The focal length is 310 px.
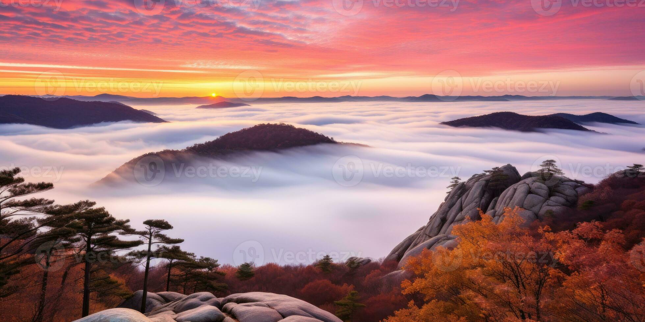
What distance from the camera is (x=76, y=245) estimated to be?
79.0 feet

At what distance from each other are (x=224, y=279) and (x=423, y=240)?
99.7ft

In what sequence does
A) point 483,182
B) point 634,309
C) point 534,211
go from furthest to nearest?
point 483,182
point 534,211
point 634,309

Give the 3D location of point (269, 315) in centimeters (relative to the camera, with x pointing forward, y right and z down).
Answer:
(1925, -335, 970)

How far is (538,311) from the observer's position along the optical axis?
16906 millimetres

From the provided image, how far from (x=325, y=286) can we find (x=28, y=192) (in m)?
31.2

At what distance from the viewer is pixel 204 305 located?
2097cm

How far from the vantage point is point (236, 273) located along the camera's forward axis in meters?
45.5

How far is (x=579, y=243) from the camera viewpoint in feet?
60.6

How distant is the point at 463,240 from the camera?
76.6ft

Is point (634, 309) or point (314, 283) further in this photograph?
point (314, 283)

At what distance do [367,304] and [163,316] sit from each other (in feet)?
72.9

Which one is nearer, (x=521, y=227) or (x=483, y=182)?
(x=521, y=227)

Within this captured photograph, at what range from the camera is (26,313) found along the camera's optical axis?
2575cm

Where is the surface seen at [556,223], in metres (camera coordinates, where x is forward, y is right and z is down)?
(32.47, 24.72, 6.63)

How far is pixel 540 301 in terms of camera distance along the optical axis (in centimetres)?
1708

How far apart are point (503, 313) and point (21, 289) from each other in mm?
35721

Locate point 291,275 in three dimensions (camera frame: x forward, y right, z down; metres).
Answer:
(49.06, -4.91, 18.27)

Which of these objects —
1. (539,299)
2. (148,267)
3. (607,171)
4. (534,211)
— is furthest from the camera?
(607,171)

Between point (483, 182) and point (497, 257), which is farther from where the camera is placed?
point (483, 182)

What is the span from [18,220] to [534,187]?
1942 inches

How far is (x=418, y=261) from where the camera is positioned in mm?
26250

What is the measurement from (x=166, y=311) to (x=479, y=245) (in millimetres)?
22187
